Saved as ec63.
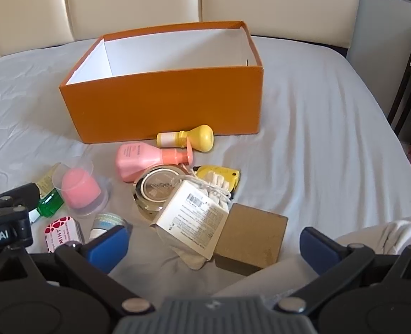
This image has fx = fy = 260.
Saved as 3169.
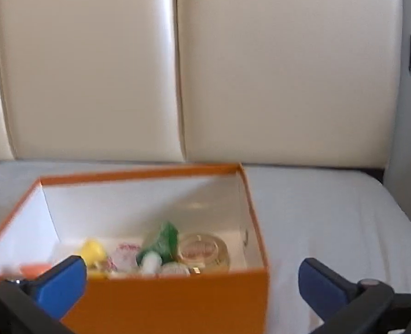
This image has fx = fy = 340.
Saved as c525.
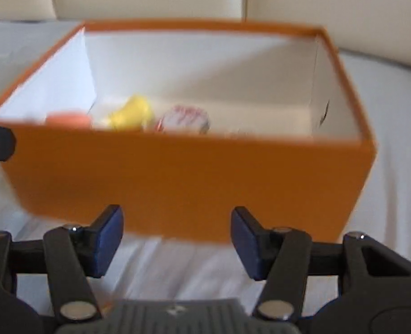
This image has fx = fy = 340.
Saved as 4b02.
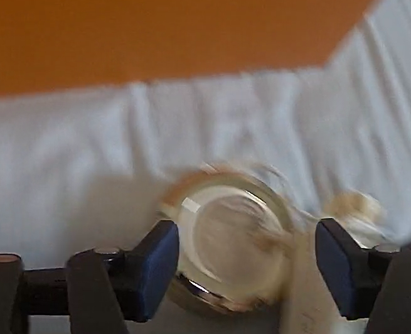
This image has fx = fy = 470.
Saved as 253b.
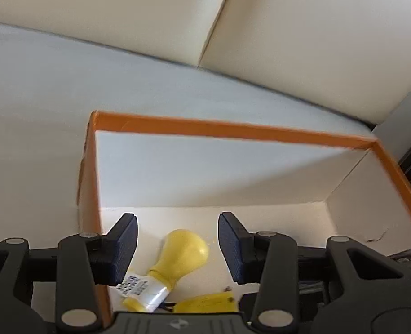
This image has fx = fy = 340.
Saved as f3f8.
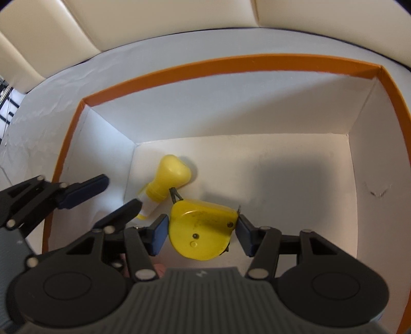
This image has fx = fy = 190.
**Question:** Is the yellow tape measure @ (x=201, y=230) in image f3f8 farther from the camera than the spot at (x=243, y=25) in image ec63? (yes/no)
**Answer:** no

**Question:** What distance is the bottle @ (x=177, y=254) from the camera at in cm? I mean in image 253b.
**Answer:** 25.3 cm

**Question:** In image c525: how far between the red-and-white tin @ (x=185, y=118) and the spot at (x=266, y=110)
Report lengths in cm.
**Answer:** 9.6 cm

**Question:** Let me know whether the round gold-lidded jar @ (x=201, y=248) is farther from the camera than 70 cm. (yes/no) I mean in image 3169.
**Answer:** no

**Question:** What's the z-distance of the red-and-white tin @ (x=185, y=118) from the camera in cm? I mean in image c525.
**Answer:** 35.3 cm

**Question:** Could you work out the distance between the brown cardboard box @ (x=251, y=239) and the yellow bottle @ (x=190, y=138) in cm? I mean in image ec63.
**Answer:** 18.8 cm

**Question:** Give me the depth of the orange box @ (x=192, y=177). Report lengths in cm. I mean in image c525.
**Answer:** 19.6 cm

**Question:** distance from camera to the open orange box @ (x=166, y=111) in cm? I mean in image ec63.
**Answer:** 37.7 cm

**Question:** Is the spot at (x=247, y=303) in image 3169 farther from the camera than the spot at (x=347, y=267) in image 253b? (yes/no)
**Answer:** yes

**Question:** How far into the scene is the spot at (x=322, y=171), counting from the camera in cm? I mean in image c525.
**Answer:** 17.9 cm

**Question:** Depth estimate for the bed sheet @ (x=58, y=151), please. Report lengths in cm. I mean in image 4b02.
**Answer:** 23.4 cm

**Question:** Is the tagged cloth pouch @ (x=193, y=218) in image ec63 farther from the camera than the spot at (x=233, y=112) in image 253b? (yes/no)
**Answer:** no

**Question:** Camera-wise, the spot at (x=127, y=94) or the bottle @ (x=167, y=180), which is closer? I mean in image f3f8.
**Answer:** the spot at (x=127, y=94)

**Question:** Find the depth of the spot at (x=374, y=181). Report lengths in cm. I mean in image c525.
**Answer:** 29.7 cm

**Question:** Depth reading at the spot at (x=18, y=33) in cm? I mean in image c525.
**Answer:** 62.9 cm

